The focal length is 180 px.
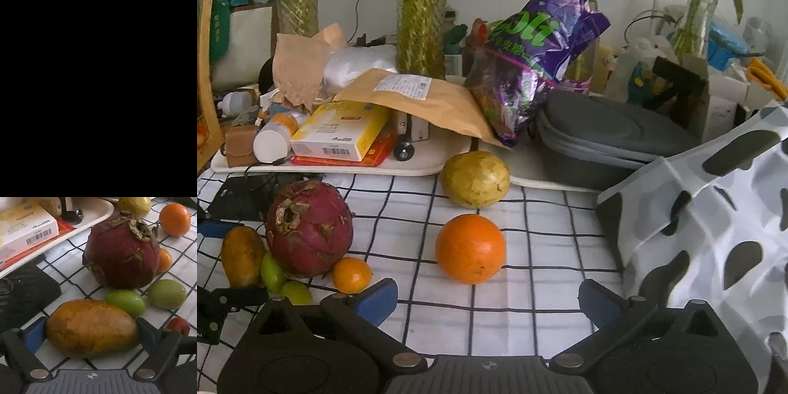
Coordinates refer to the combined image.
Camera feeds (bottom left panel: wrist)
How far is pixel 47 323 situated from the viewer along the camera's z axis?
133mm

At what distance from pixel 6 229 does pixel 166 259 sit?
0.225m

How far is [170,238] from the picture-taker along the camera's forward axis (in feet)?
0.828

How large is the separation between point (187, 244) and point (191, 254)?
2.3 centimetres

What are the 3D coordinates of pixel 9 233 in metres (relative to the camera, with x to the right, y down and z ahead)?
(-0.128, -0.087, 0.225)

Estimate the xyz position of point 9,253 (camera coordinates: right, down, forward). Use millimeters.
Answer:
(-122, -55, 221)

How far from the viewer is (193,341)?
89mm

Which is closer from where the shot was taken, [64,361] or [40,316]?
[64,361]

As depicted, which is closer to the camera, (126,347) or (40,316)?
(126,347)

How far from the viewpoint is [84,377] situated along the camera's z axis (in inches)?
2.45

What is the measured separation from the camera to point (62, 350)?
131 millimetres

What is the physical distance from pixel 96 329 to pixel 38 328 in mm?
42

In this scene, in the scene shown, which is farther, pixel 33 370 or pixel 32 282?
pixel 32 282

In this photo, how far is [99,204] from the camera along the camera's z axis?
1.035 ft

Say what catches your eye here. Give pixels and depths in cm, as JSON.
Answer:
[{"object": "silver round screw", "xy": [38, 373], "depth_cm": 6.3}]

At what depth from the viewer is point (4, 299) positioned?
18.1 centimetres

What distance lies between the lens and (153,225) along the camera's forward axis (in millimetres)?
280

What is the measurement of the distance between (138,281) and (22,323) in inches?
4.74
